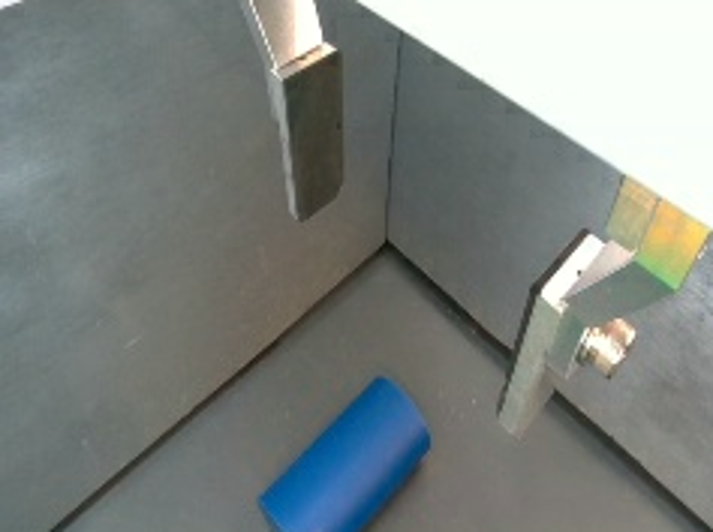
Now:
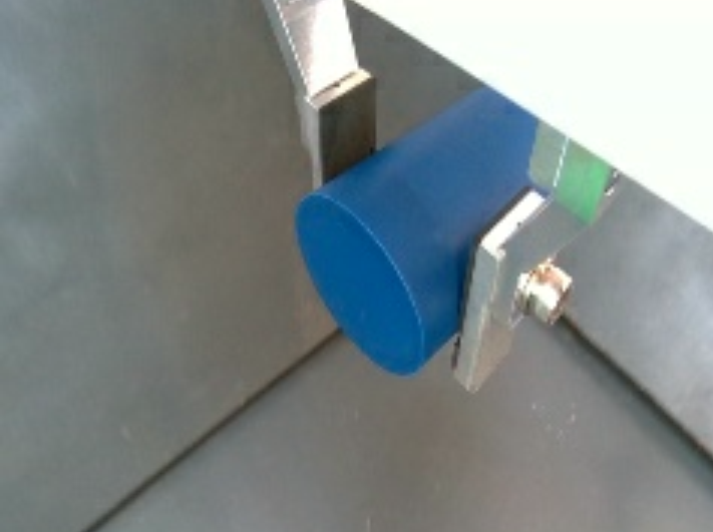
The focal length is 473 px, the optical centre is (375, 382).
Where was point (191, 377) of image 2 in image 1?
[141, 394]
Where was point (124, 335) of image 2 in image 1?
[81, 362]
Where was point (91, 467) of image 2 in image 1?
[57, 475]
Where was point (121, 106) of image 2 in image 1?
[71, 176]
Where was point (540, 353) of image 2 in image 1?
[448, 349]
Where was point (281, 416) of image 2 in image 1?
[222, 422]
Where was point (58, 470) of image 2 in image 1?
[28, 479]
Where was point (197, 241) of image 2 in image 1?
[141, 280]
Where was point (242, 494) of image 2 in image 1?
[187, 489]
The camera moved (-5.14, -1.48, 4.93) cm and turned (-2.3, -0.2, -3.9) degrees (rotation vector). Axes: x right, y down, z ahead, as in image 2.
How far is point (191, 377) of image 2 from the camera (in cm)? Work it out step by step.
Match in image 1: (141, 394)
Lens distortion: small
With the camera's turn undone = (141, 394) rotated by (2.3, 0.2, 3.9) degrees = (143, 359)
Parallax in x = 143 − 191 = -48 px
Pixels from centre = 143 − 375 = -232 px
Depth = (focal length × move right − pixels from centre × move ahead) / parallax = (473 × (-5.14) − (-232) × 4.93) / (-48) = (-2431.22 − (-1143.76)) / (-48) = -1287.46 / (-48) = 26.8 cm
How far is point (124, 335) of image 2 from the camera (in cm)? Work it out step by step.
Match in image 1: (81, 362)
Lens distortion: small, but non-square pixels can throw off triangulation
Depth ≈ 24.5 cm
